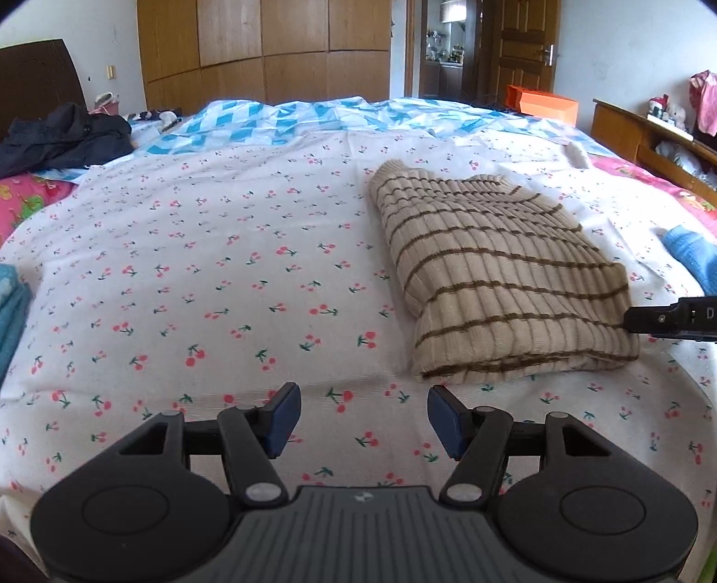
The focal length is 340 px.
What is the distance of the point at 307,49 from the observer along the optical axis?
176.5cm

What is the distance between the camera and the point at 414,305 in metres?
0.214

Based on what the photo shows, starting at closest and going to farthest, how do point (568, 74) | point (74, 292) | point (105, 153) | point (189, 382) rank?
point (189, 382), point (74, 292), point (105, 153), point (568, 74)

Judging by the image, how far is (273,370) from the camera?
0.633 ft

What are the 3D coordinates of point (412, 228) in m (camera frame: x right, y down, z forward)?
(0.038, -0.045, 0.239)

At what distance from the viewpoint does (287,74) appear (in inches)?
72.79

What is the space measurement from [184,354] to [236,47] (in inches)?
88.92

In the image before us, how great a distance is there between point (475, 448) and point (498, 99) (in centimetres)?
320.3

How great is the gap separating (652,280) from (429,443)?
28.7 centimetres

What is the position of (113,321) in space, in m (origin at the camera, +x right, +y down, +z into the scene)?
(-0.194, 0.021, 0.219)

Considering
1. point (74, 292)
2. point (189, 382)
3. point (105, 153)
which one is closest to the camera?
point (189, 382)

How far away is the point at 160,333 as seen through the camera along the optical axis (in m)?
0.213

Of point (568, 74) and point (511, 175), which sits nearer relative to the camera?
point (511, 175)

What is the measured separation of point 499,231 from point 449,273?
67 mm

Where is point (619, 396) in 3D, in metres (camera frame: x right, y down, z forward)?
(0.174, 0.067, 0.171)

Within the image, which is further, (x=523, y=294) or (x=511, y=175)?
(x=511, y=175)

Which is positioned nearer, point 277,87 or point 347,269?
point 347,269

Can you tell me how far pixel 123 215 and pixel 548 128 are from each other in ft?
3.525

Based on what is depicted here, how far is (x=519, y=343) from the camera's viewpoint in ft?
0.561

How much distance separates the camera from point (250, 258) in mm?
291

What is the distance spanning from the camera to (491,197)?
30.7cm

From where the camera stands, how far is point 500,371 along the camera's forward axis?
0.606 ft

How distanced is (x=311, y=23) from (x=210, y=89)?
0.773 m
